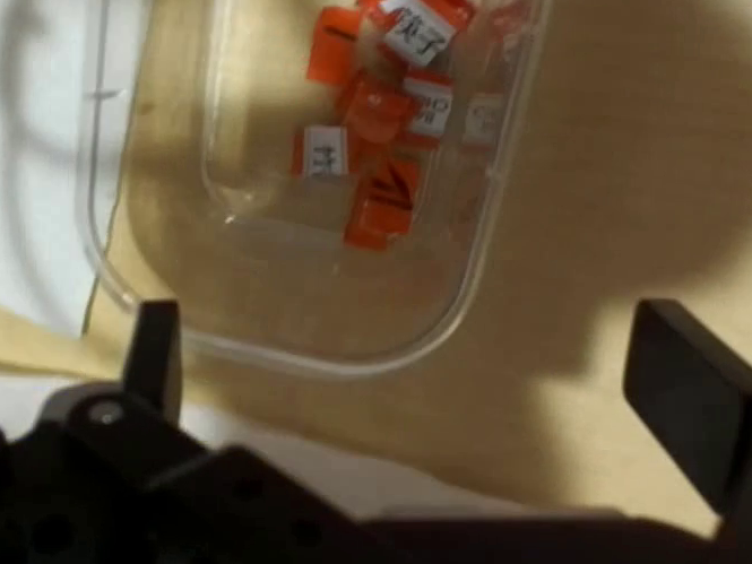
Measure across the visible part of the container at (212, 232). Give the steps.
Physical size ≈ 17.0 cm
Opposite edges: (89, 80), (521, 117)
Apparent size = sqrt((521 - 89)^2 + (117 - 80)^2) = 434 px
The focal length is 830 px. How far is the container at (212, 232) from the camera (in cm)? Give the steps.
Distance from the camera = focal length * physical size / apparent size = 830 * 17.0 / 434 = 32.5 cm
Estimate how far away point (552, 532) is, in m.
0.10
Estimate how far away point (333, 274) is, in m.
0.34
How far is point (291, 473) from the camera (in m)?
0.37
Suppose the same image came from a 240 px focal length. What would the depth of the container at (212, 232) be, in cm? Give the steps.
Distance from the camera = focal length * physical size / apparent size = 240 * 17.0 / 434 = 9.4 cm
